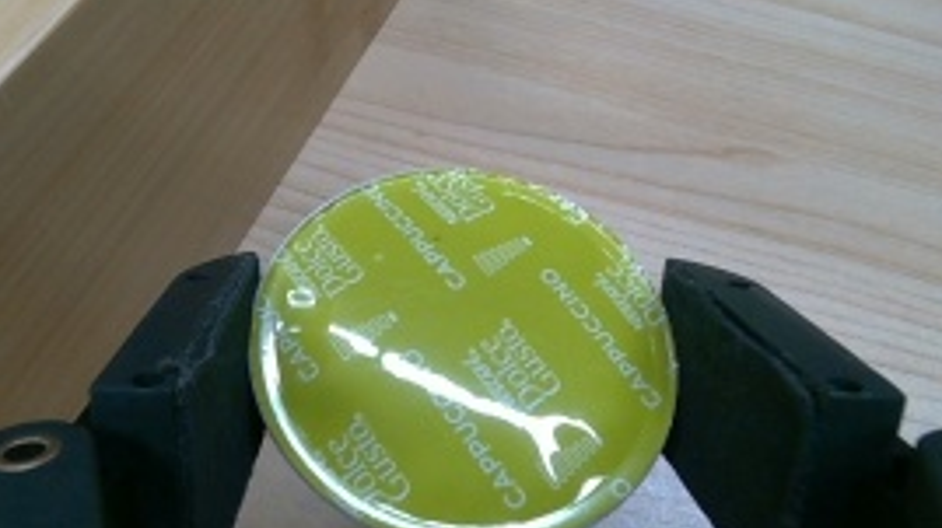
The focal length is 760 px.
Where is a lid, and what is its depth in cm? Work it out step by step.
Position in the image: (463, 368)
Edge pixels: (253, 363), (674, 363)
Span in pixels = 674 - 253 = 421 px
True span ~ 4.7 cm
Distance = focal length * true span / span in pixels = 760 * 4.7 / 421 = 8.5 cm
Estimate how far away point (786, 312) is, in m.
0.080
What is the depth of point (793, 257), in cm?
16.2
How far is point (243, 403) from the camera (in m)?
0.085
